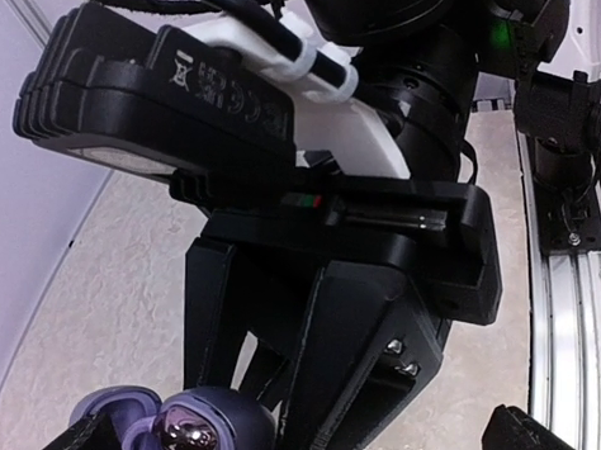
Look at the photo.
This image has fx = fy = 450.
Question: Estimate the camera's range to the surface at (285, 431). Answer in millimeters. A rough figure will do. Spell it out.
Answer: One hundred three millimetres.

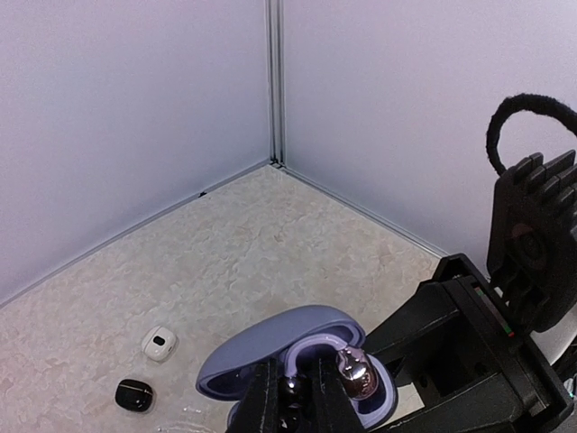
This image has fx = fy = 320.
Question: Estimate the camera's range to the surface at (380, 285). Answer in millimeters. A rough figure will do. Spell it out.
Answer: Five hundred twenty-six millimetres.

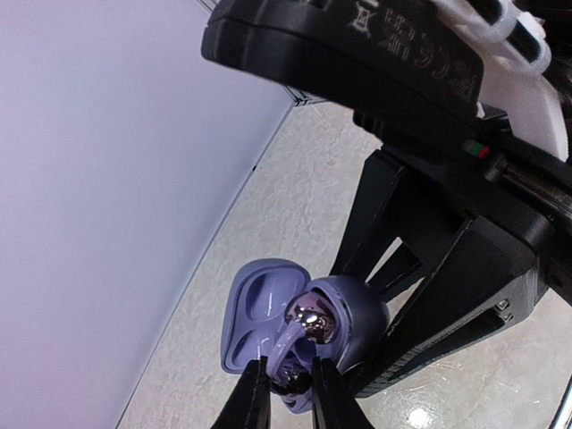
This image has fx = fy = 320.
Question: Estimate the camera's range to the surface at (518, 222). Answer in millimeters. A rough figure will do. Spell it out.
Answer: Sixty-four millimetres.

